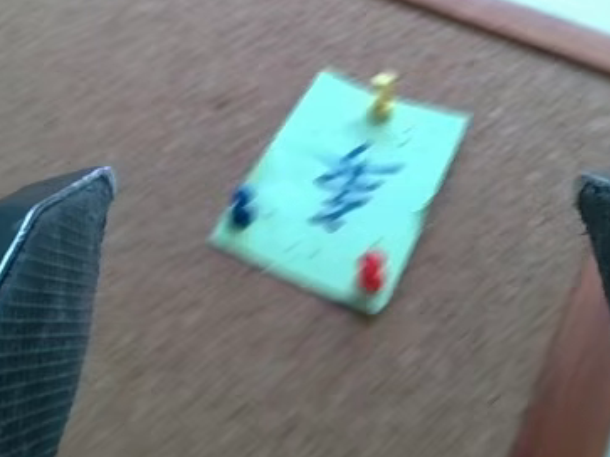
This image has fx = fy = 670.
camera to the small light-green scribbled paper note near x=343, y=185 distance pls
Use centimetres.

19.7 centimetres

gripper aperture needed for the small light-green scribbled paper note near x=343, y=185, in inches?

2.0 inches

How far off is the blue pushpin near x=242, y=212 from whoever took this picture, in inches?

7.6 inches

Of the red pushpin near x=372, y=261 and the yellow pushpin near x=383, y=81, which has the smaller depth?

The red pushpin

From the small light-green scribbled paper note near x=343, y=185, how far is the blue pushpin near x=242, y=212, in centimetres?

3.1 centimetres

